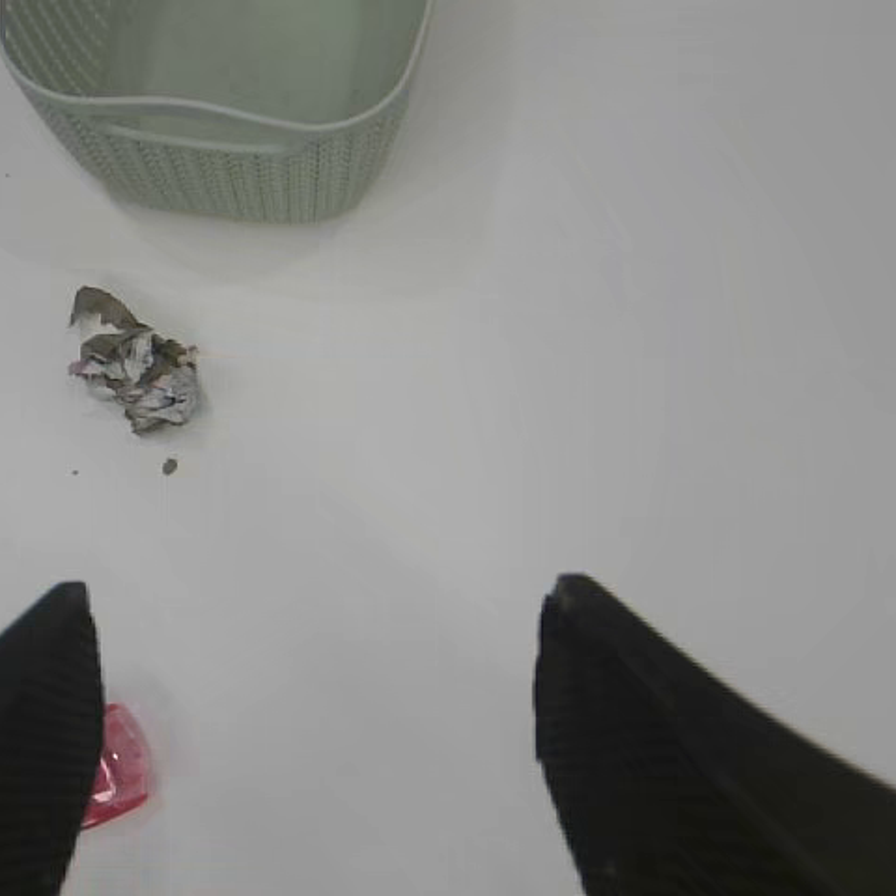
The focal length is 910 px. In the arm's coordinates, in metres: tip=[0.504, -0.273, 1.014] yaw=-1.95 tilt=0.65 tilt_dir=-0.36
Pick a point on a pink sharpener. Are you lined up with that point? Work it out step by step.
Pink sharpener: at (114, 784)
Going straight down, the gripper lands at: (310, 616)
Gap right in the picture ≈ -0.068 m
Gap up in the picture ≈ -0.056 m
Picture right, in the arm's axes = (cos(yaw), sin(yaw)) = (cos(-1.95), sin(-1.95)) = (-0.370, -0.929)
Picture up, in the arm's axes = (-sin(yaw), cos(yaw)) = (0.929, -0.370)
Move = gap right × picture right + gap up × picture up = -0.068 × (-0.370, -0.929) + (-0.056) × (0.929, -0.370) = (-0.027, 0.084) m
New position = tip + move = (0.504, -0.273) + (-0.027, 0.084) = (0.477, -0.189) m
Length of the move = √((-0.027)² + 0.084²) = 0.088 m
Lined up (within 0.02 m)? 0.088 ≥ 0.02, so no
